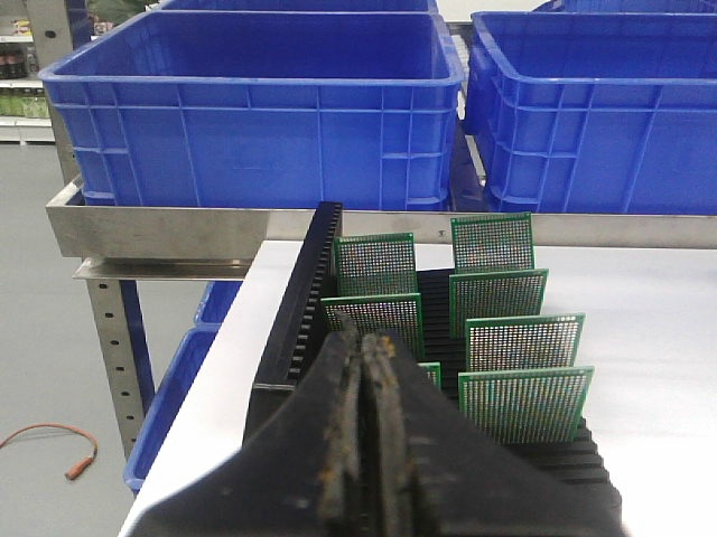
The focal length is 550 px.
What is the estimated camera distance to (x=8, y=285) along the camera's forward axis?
201.0 cm

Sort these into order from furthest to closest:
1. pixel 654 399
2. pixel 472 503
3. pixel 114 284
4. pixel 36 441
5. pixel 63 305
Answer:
pixel 63 305
pixel 36 441
pixel 114 284
pixel 654 399
pixel 472 503

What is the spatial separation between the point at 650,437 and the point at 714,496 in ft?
0.158

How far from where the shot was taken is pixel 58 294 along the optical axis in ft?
6.407

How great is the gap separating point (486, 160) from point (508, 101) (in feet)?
0.382

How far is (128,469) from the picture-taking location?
0.796 meters

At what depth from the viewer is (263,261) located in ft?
1.876

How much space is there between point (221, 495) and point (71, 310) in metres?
2.041

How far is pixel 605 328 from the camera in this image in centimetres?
46.2

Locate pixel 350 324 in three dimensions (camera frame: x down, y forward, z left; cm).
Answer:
(5.1, 34.3, 0.6)

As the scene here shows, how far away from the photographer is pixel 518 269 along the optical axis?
1.380 feet

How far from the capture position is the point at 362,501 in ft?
0.314

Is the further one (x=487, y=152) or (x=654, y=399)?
(x=487, y=152)

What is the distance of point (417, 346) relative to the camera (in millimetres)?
361

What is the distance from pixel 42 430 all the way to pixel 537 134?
1.382 metres

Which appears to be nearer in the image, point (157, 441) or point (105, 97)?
point (105, 97)

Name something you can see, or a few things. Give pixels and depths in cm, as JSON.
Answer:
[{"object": "rack", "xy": [300, 293], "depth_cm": 33.1}]

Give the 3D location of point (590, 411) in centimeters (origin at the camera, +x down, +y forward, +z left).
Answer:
(11.3, 37.3, -15.6)
